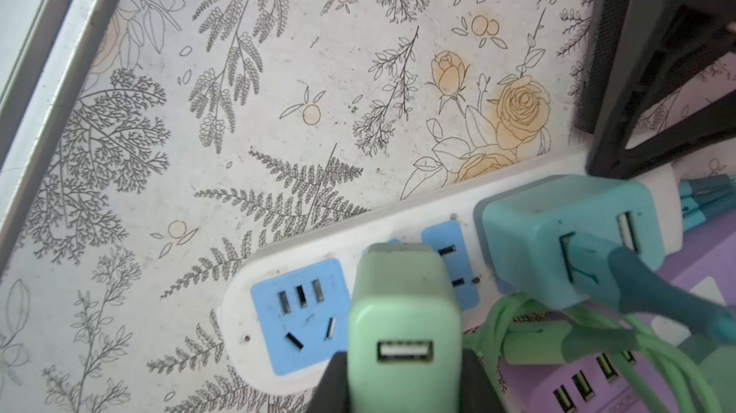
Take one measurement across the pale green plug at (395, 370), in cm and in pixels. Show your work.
Physical size ~ 2.4 cm
Opposite edges: (347, 370), (459, 372)
Apparent size = sqrt((459 - 347)**2 + (372 - 370)**2) = 112 px
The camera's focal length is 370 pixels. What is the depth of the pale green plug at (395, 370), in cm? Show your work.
Distance = focal length * physical size / apparent size = 370 * 2.4 / 112 = 7.9 cm
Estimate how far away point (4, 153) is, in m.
0.150
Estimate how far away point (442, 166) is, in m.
0.173
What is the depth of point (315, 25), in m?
0.165
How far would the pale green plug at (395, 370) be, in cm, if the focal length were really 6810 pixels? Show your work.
Distance = focal length * physical size / apparent size = 6810 * 2.4 / 112 = 145.9 cm
